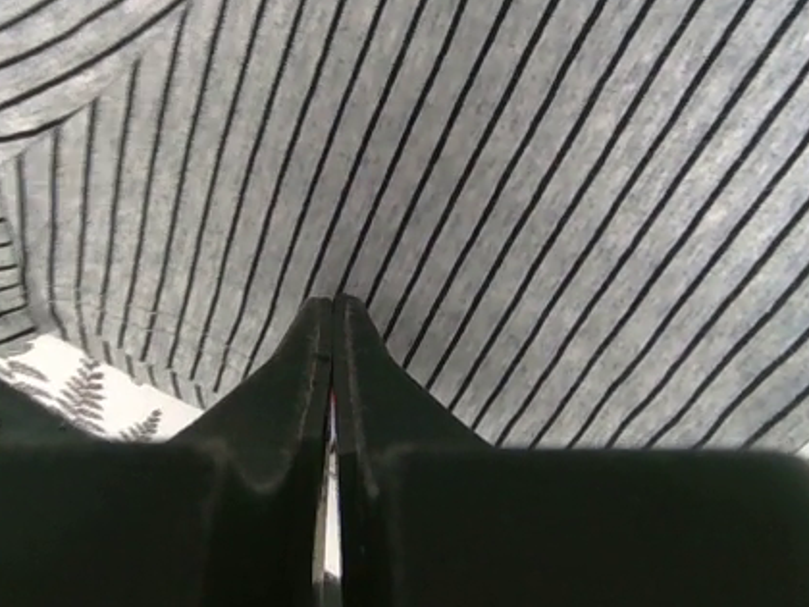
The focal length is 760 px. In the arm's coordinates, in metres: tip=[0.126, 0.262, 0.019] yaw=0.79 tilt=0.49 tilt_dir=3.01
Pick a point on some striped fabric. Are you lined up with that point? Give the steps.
Striped fabric: at (553, 51)
Where the gripper would land: (344, 298)
Gap right in the picture ≈ 0.035 m
Gap up in the picture ≈ 0.054 m
Picture right, in the arm's axes = (cos(yaw), sin(yaw)) = (cos(0.79), sin(0.79)) = (0.704, 0.710)
Picture up, in the arm's axes = (-sin(yaw), cos(yaw)) = (-0.710, 0.704)
Move = gap right × picture right + gap up × picture up = 0.035 × (0.704, 0.710) + 0.054 × (-0.710, 0.704) = (-0.014, 0.063) m
Goal = tip + move = (0.126, 0.262) + (-0.014, 0.063) = (0.112, 0.325) m
Length of the move = √((-0.014)² + 0.063²) = 0.065 m
Lined up (within 0.02 m)? 0.065 ≥ 0.02, so no
